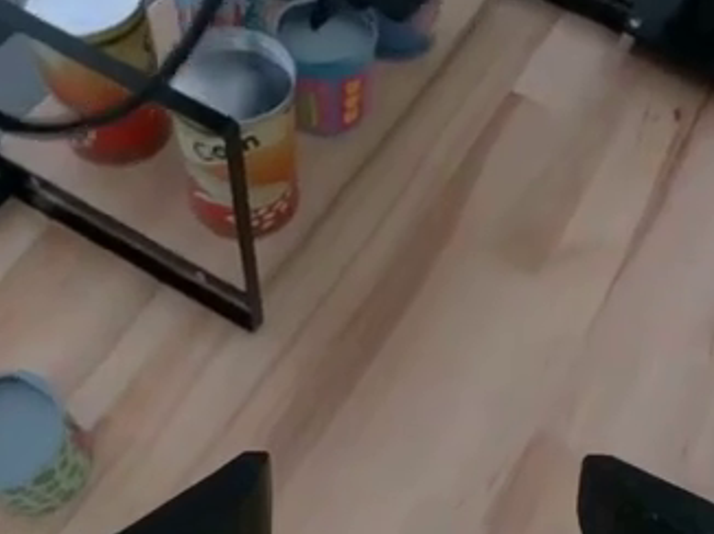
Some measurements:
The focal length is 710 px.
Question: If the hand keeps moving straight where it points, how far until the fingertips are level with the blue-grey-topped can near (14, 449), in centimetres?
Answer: 22.9 cm

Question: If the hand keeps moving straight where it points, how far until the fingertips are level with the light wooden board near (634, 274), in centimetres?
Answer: 40.5 cm

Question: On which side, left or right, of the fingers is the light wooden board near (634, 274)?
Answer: Right

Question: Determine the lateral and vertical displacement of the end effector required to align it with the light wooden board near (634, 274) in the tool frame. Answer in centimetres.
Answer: Right 17.6 cm, down 5.3 cm

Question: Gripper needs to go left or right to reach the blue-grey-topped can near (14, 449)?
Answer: Left

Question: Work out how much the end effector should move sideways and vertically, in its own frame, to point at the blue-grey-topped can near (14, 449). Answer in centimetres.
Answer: Left 19.5 cm, down 10.6 cm

